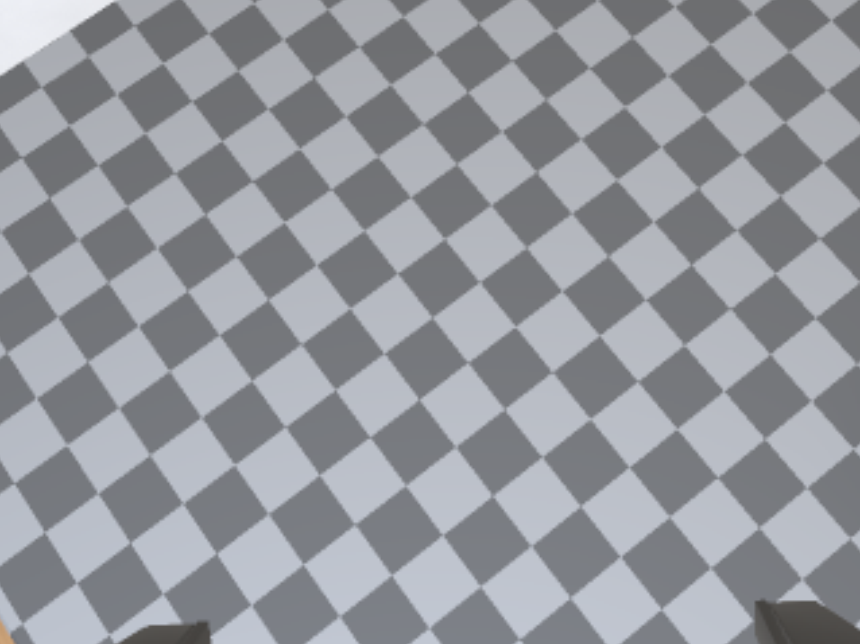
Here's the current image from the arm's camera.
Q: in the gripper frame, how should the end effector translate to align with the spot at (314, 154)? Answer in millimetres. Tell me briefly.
68 millimetres left and 68 millimetres up.
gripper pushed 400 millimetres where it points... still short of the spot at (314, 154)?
No.
